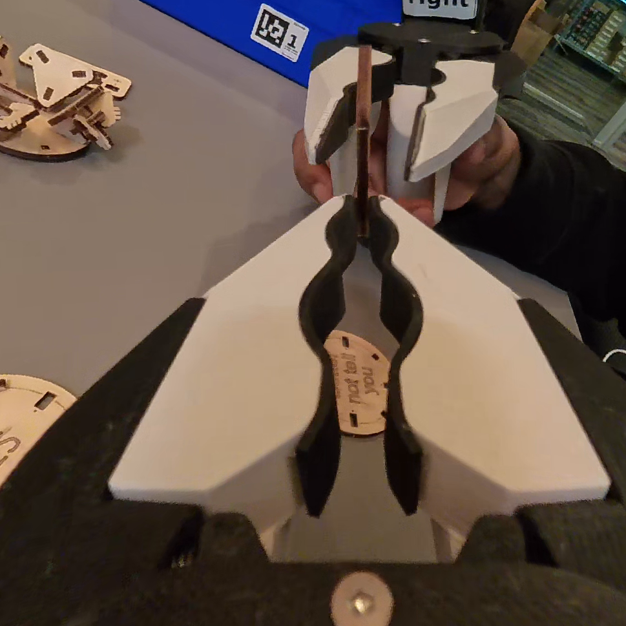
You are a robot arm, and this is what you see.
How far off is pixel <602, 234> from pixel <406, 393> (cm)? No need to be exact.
Best guess: 36 centimetres.
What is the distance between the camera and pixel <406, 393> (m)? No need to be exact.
It's roughly 0.08 metres from the lens.
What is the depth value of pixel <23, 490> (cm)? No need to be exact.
Approximately 7 centimetres.
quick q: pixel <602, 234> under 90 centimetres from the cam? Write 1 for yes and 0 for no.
1
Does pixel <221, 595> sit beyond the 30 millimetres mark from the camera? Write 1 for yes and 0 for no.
1
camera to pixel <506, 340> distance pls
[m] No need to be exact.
Maybe 0.08 metres.
